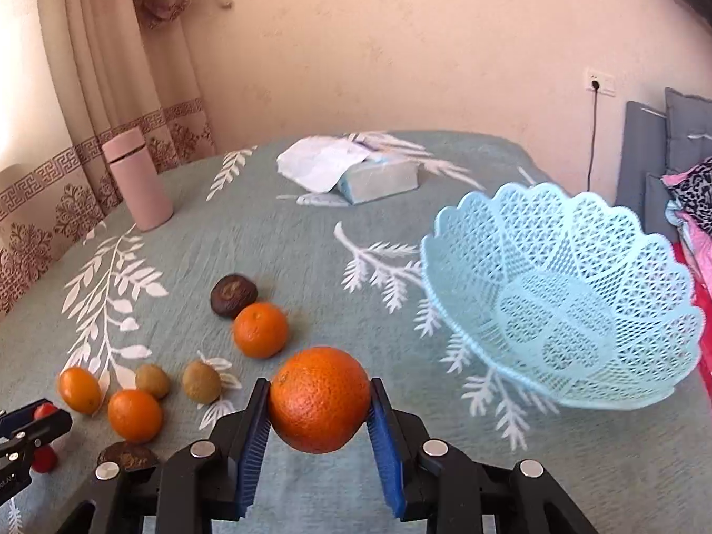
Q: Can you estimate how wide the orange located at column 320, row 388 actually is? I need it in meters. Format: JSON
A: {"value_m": 0.034}
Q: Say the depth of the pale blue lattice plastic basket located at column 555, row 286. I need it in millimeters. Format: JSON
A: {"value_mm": 209}
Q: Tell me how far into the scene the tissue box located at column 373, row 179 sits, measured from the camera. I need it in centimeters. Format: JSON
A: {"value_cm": 35.3}
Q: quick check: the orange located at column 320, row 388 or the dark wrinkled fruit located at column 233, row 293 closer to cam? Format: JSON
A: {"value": "orange"}
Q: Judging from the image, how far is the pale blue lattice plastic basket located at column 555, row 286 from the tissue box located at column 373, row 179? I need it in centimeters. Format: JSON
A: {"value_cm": 23.2}
